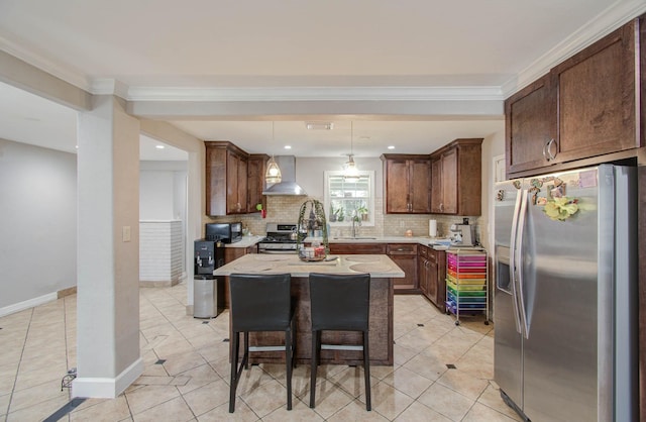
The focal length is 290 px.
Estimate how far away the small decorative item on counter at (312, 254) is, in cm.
291.6
